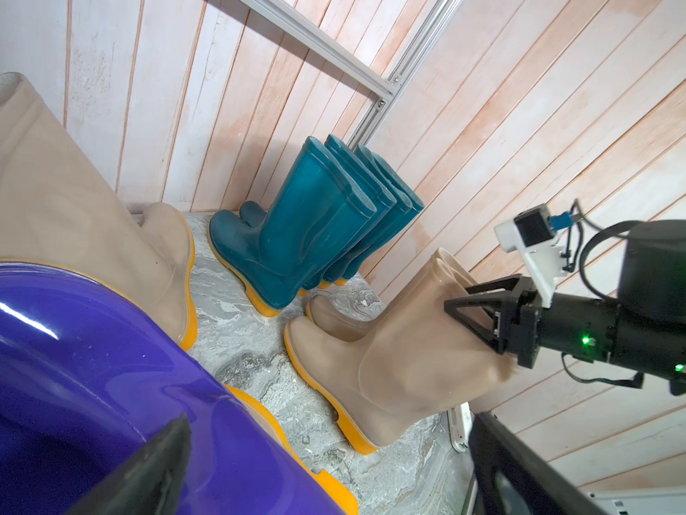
Vertically, in the gripper's view, how far is the beige rain boot at (21, 201) from the jaws' center line? No need to be exact. 4 centimetres up
Whether the glossy dark-teal rubber boot at (387, 199) is to the gripper's right. Return a boolean. True
What depth does the camera see the glossy dark-teal rubber boot at (387, 199) at? No need to be exact. ~48 centimetres
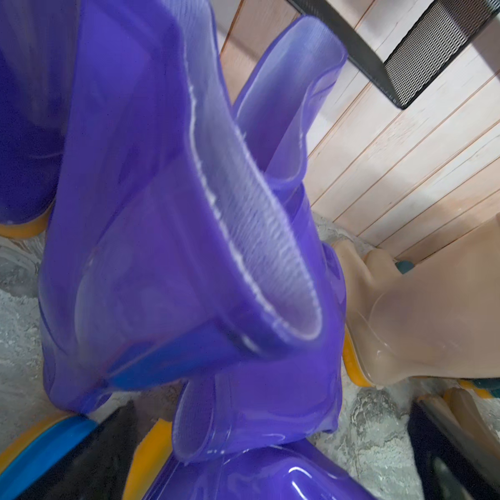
Vertically, in the gripper's view, how far is the purple rain boot at (237, 421) from the jaws' center line? No need to be exact. 5 centimetres down
Whether the purple rain boot at (237, 421) is to the gripper's right. Return a boolean. False
What depth does the camera see the purple rain boot at (237, 421) at? No need to be exact. ~15 centimetres
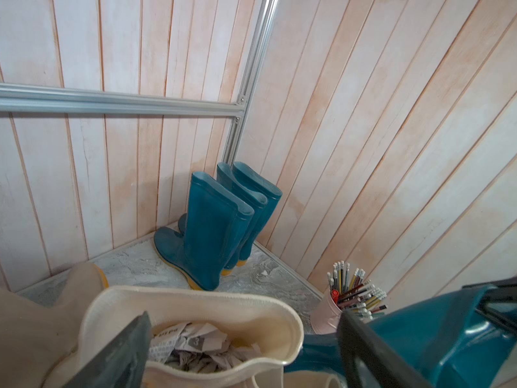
Whether the glossy dark-teal rubber boot at (199, 252) is to the gripper's right. Return a boolean. False
What depth does the camera see the glossy dark-teal rubber boot at (199, 252) at? No need to be exact. ~51 centimetres
